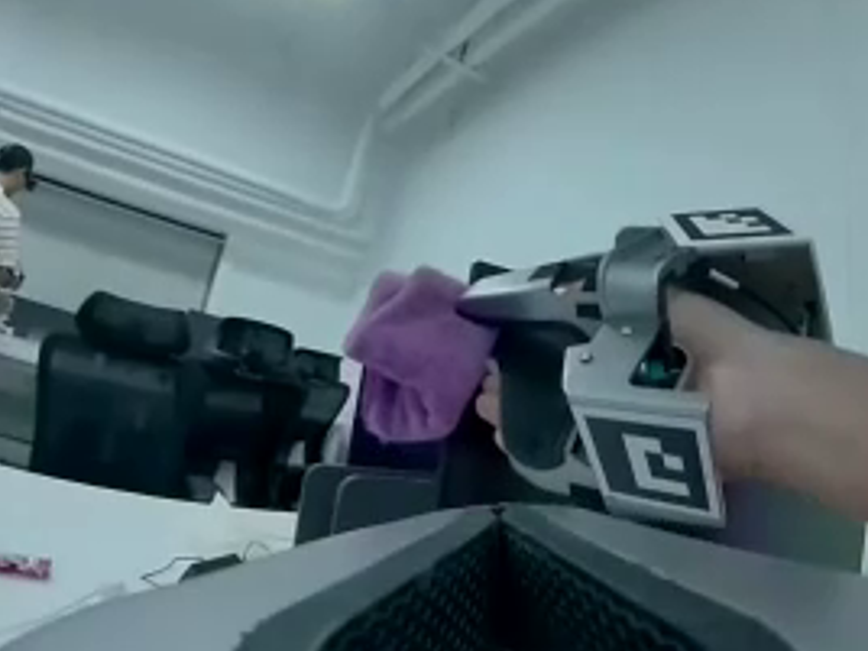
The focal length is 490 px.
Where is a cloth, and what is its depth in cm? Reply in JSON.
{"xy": [419, 357], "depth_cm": 27.0}
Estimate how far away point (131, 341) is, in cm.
128.6
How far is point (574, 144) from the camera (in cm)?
212.6
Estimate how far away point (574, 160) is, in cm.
209.1
